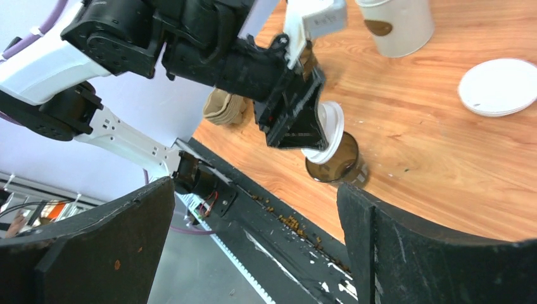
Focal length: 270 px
the lid at x=327, y=128 distance from lens: 35 cm.
left/right shift for the lid at x=327, y=128: Right 8 cm.
